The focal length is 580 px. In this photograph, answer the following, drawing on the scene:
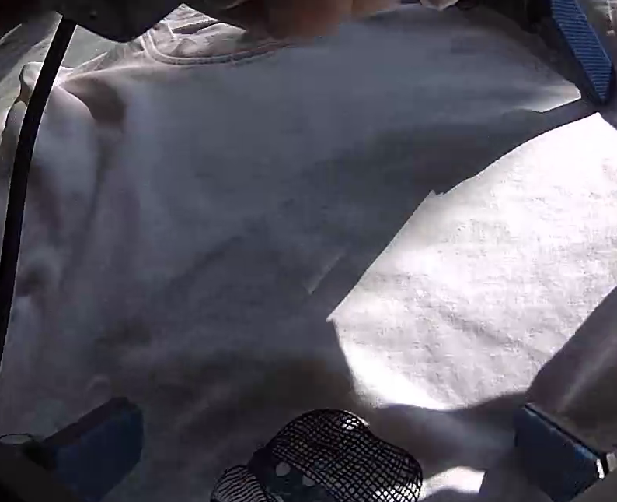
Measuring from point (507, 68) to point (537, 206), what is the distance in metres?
0.076

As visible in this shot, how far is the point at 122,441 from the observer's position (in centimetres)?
11.7

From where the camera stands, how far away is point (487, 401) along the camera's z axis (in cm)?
14.9

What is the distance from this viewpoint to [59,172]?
0.312m

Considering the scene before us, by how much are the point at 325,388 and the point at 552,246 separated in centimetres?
8.2

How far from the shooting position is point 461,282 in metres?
0.173

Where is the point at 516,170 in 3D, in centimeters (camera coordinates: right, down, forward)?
(7.1, -2.8, 18.8)

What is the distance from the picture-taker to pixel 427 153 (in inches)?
8.21

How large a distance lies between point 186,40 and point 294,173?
16.1 centimetres

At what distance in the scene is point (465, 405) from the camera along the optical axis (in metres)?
0.151

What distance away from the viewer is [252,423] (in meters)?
0.176

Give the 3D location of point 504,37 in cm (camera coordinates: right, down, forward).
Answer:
(8.5, -9.4, 23.3)

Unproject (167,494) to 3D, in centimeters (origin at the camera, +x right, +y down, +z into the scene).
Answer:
(-4.6, 7.8, 17.2)

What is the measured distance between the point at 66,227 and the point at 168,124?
7.3 centimetres

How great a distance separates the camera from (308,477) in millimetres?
159

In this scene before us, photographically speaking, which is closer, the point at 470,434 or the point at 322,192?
the point at 470,434

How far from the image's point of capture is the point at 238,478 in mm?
168

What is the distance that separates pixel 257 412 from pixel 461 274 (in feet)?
0.252

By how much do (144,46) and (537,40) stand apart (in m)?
0.263

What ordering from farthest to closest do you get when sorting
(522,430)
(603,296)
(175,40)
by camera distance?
(175,40) → (603,296) → (522,430)

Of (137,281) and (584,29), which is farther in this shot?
(137,281)

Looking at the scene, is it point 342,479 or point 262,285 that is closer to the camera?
point 342,479

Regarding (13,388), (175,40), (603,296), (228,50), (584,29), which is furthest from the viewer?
(175,40)
